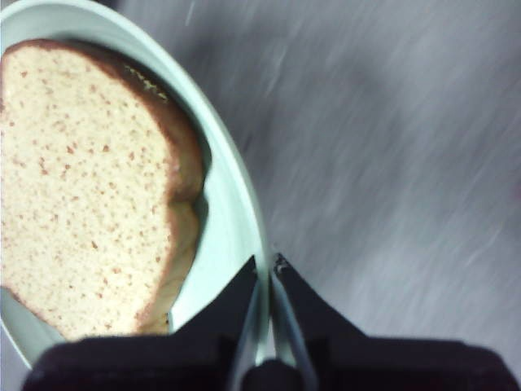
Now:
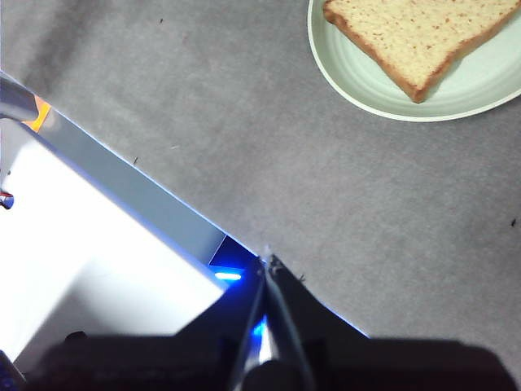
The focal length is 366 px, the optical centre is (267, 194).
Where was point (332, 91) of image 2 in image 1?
hidden
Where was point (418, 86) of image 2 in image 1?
hidden
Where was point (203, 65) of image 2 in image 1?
hidden
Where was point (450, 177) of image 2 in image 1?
hidden
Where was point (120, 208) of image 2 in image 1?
out of view
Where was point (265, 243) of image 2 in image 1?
out of view
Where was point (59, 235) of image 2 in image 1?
out of view
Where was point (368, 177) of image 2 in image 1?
hidden
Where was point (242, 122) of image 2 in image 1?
hidden
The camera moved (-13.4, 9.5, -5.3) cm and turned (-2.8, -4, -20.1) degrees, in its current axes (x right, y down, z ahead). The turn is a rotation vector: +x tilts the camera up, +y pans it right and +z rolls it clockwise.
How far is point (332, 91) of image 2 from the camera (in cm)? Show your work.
Same point in image 1: hidden, so can't triangulate
Depth by eye ≈ 32.6 cm
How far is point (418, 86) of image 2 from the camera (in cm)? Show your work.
Same point in image 1: hidden, so can't triangulate
Depth by eye ≈ 28.5 cm
